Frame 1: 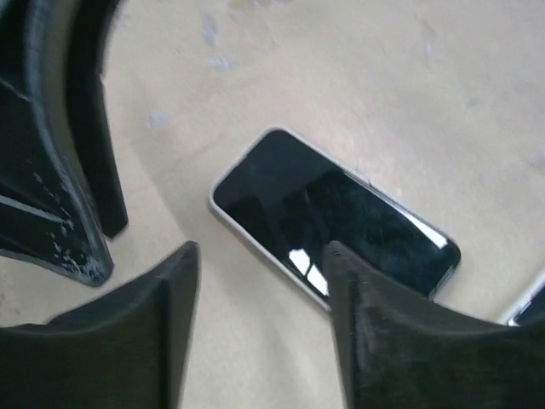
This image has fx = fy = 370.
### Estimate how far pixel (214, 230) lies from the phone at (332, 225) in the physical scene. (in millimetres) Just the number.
80

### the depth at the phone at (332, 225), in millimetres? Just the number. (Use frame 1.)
225

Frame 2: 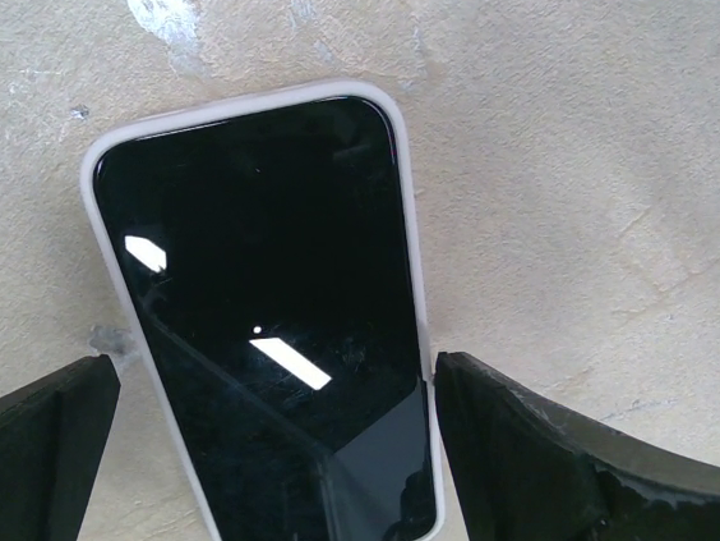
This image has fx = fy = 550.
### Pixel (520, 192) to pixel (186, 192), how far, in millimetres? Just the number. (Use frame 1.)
215

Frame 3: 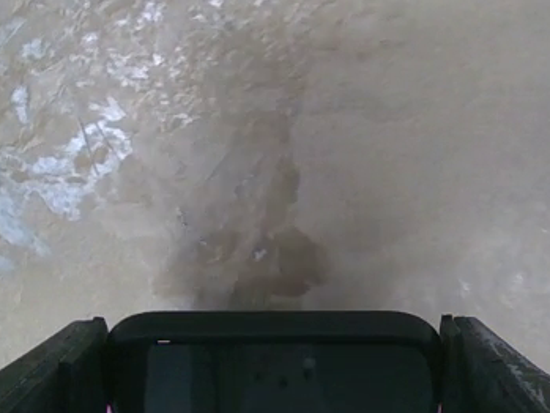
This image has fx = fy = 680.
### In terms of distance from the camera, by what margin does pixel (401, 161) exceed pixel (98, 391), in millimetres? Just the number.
36

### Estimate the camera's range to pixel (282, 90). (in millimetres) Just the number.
168

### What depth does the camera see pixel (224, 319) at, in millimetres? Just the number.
137

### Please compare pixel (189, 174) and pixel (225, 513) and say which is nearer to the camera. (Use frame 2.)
pixel (189, 174)

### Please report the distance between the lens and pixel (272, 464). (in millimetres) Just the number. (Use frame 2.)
161

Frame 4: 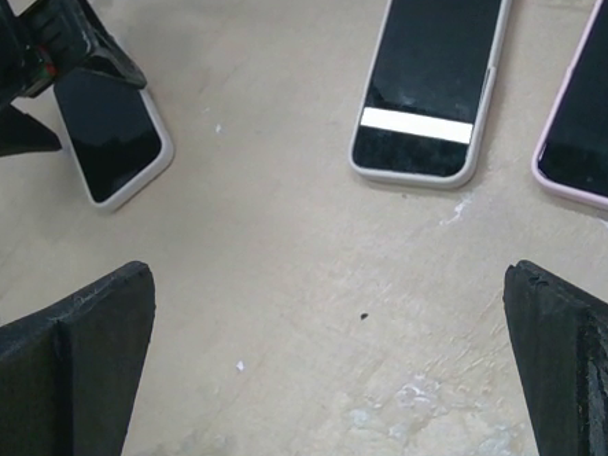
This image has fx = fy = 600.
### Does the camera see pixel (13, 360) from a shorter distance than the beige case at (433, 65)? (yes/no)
Yes.

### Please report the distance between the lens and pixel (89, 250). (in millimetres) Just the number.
448

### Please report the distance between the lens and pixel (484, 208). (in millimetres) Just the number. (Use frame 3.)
171

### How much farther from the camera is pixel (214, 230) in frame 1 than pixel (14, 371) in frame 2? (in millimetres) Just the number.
102

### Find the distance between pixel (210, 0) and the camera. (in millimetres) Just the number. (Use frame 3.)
163

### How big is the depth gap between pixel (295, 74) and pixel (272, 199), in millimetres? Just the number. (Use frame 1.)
45

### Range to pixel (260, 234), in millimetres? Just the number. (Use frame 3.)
180

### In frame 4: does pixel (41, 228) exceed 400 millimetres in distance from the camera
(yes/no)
Yes.

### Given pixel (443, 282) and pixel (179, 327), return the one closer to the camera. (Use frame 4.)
pixel (443, 282)

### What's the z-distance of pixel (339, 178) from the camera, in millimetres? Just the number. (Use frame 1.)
235

